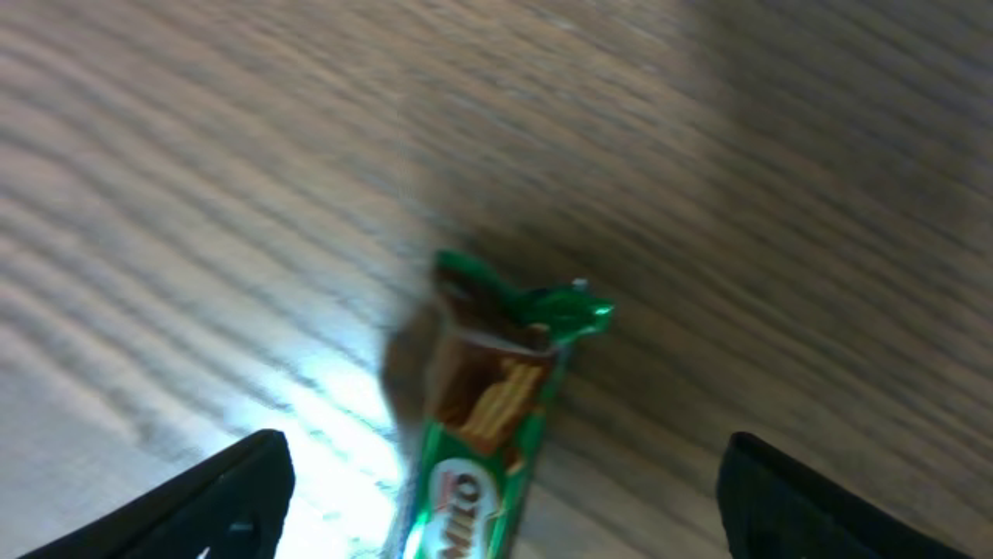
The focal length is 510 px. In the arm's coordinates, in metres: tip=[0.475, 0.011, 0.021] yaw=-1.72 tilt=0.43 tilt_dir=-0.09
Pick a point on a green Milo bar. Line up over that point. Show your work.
Green Milo bar: at (512, 331)
Spot straight below the gripper: (496, 446)
Offset right in the image ≈ 0.003 m
Offset up in the image ≈ 0.023 m
Image right, in the arm's axes = (cos(yaw), sin(yaw)) = (cos(-1.72), sin(-1.72)) = (-0.149, -0.989)
Image up, in the arm's axes = (-sin(yaw), cos(yaw)) = (0.989, -0.149)
Move = offset right × image right + offset up × image up = 0.003 × (-0.149, -0.989) + 0.023 × (0.989, -0.149) = (0.022, -0.006) m
Target = tip + move = (0.475, 0.011) + (0.022, -0.006) = (0.497, 0.005) m
Length of the move = √(0.022² + (-0.006)²) = 0.023 m
Lined up to begin with (within 0.02 m)? 0.023 ≥ 0.02, so no
